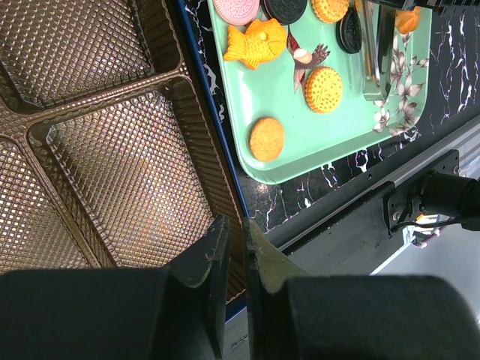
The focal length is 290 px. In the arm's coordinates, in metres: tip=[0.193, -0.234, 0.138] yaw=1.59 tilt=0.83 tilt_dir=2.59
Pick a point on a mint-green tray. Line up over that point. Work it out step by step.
Mint-green tray: at (319, 139)
Spot straight below the gripper: (171, 183)
Gap right in the picture: about 0.178 m
Gap up in the picture: about 0.033 m
Picture right, in the arm's axes = (cos(yaw), sin(yaw)) = (cos(1.59), sin(1.59)) = (-0.019, 1.000)
Picture up, in the arm's axes = (-sin(yaw), cos(yaw)) = (-1.000, -0.019)
Move = gap right * picture right + gap up * picture up = 0.178 * (-0.019, 1.000) + 0.033 * (-1.000, -0.019) = (-0.036, 0.177) m
Target = tip + move = (0.193, -0.234) + (-0.036, 0.177) = (0.157, -0.057) m
Length of the move = sqrt((-0.036)^2 + 0.177^2) = 0.181 m
Lined up already (within 0.02 m)? 0.181 >= 0.02, so no
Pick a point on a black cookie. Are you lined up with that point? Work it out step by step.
Black cookie: at (287, 11)
Spot straight below the gripper: (171, 183)
Gap right in the picture: about 0.109 m
Gap up in the picture: about 0.149 m
Picture right, in the arm's axes = (cos(yaw), sin(yaw)) = (cos(1.59), sin(1.59)) = (-0.019, 1.000)
Picture up, in the arm's axes = (-sin(yaw), cos(yaw)) = (-1.000, -0.019)
Move = gap right * picture right + gap up * picture up = 0.109 * (-0.019, 1.000) + 0.149 * (-1.000, -0.019) = (-0.151, 0.106) m
Target = tip + move = (0.193, -0.234) + (-0.151, 0.106) = (0.042, -0.128) m
Length of the move = sqrt((-0.151)^2 + 0.106^2) = 0.184 m
Lined up (within 0.02 m)? 0.184 >= 0.02, so no
